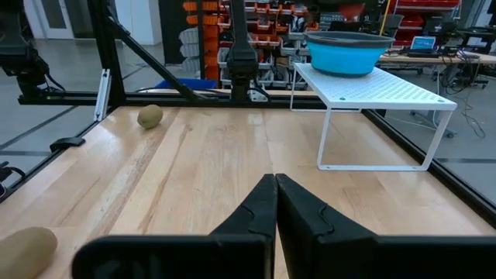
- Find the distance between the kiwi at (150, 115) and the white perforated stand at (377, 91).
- 49.5 centimeters
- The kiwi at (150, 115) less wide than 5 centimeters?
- nope
